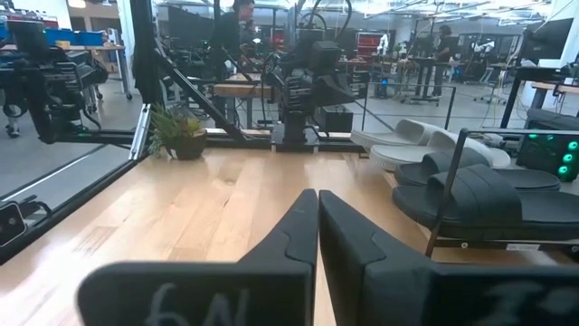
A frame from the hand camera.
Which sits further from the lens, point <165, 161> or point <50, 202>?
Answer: Point <165, 161> is deeper.
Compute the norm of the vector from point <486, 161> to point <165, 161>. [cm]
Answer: My estimate is 60.8 cm.
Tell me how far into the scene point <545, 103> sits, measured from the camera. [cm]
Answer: Point <545, 103> sits about 340.0 cm away.
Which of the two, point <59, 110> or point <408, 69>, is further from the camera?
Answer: Point <408, 69>, by depth.
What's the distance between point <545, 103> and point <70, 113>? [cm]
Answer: It's about 447.8 cm.
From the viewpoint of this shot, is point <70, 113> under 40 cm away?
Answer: No
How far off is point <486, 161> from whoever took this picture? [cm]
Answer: I'd say 42.5 cm.
